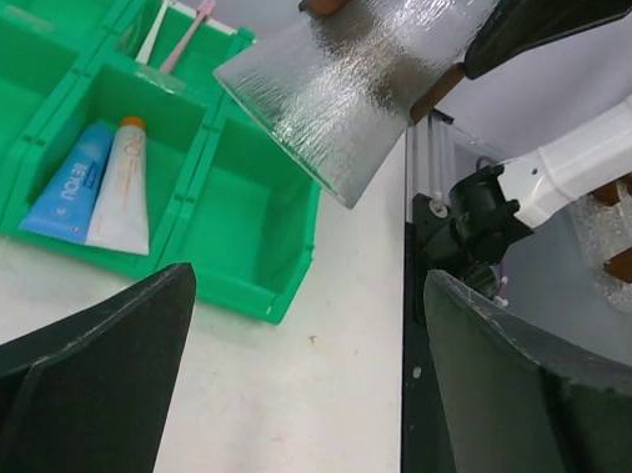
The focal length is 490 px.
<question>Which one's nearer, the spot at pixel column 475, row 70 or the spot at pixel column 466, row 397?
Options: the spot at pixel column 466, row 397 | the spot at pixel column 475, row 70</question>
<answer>the spot at pixel column 466, row 397</answer>
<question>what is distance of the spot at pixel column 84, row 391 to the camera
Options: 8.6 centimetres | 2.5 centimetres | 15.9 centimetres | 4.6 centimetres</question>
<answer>8.6 centimetres</answer>
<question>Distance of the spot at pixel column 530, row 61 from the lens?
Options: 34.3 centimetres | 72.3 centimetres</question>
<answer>72.3 centimetres</answer>
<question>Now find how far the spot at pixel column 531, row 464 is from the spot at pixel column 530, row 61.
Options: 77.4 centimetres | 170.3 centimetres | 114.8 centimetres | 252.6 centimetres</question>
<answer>77.4 centimetres</answer>
